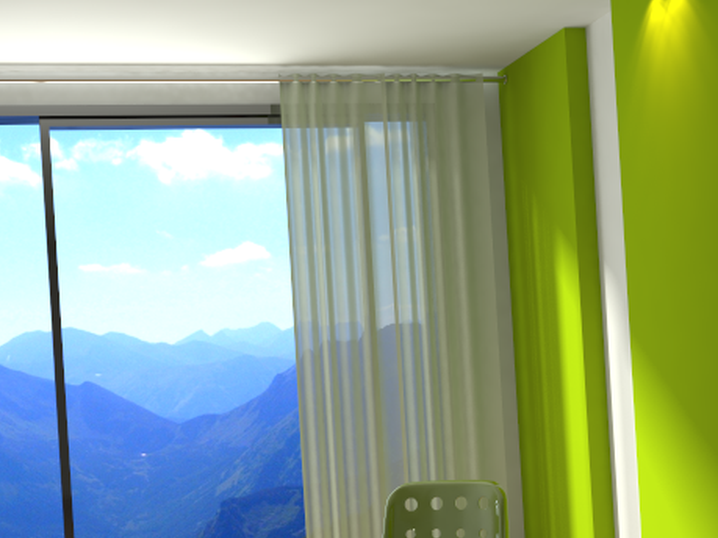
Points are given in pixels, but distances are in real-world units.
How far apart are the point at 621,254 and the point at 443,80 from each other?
145cm

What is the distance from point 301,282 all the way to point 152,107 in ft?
3.53

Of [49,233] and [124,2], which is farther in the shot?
[49,233]

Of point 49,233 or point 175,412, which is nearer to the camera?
point 49,233

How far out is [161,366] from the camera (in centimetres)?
1269

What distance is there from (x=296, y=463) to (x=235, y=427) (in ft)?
2.13

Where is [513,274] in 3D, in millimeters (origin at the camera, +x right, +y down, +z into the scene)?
(776, 29, 6945)

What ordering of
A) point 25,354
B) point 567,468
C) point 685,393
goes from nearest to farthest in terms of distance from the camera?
point 685,393 → point 567,468 → point 25,354

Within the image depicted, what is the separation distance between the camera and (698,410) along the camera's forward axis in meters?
5.07

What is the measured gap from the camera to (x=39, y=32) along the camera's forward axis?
19.2ft

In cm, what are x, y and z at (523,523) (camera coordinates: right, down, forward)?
(83, 128, 691)

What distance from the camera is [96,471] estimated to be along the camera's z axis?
12.5 meters

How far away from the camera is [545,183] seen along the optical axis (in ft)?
21.3

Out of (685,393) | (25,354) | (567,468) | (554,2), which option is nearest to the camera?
(685,393)

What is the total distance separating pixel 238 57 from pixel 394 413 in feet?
5.98

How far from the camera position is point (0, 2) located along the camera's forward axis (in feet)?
17.7

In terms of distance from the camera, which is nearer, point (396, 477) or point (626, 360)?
point (626, 360)

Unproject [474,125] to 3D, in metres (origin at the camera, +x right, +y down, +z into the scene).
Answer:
(0.57, -0.70, 6.89)

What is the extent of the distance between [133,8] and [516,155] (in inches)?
84.4

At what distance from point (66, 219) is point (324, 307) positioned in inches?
257

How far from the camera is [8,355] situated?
1239 centimetres

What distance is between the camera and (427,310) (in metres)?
6.73

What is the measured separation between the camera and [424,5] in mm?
5744
